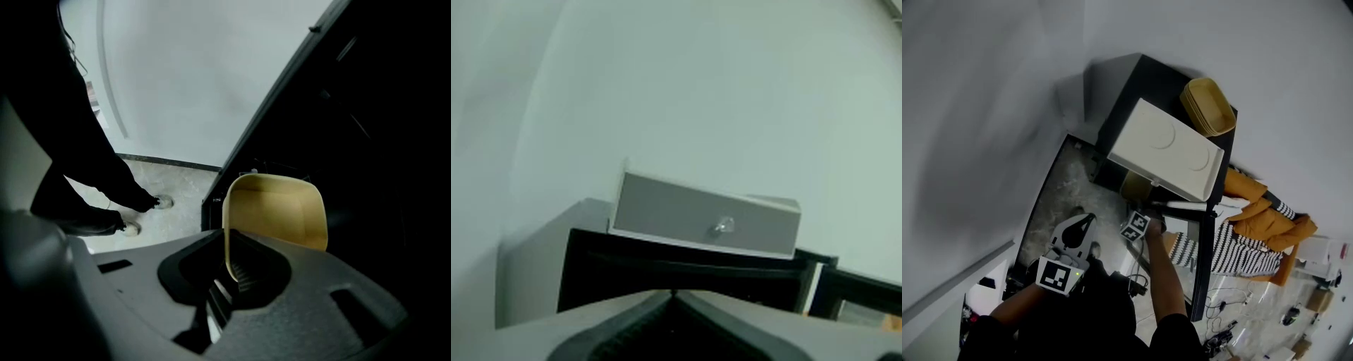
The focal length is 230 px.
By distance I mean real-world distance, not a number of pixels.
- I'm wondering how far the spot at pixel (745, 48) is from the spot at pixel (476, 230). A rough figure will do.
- My estimate is 36 in.
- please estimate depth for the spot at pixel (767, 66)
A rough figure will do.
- Maybe 28 in.
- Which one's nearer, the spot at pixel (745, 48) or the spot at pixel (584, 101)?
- The spot at pixel (584, 101) is closest.
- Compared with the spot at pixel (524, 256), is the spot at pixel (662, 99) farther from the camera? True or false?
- True.
